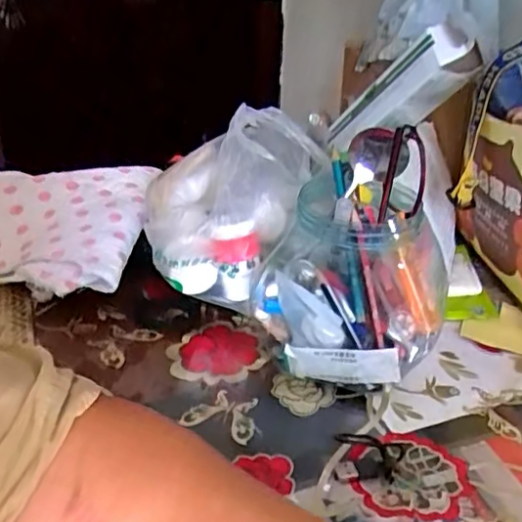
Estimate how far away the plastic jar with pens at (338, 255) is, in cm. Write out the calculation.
Endpoints: (404, 128), (403, 375)
Physical size ≈ 18.4 cm
Size in pixels = √((404 - 403)² + (375 - 128)²) = 247 px
Focal length ≈ 590 px
Depth = focal length · physical size / size in pixels = 590 · 18.4 / 247 = 44.0 cm
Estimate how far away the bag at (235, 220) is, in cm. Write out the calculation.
Endpoints: (274, 107), (176, 289)
Physical size ≈ 17.7 cm
Size in pixels = √((274 - 176)² + (289 - 107)²) = 207 px
Depth = focal length · physical size / size in pixels = 590 · 17.7 / 207 = 50.4 cm
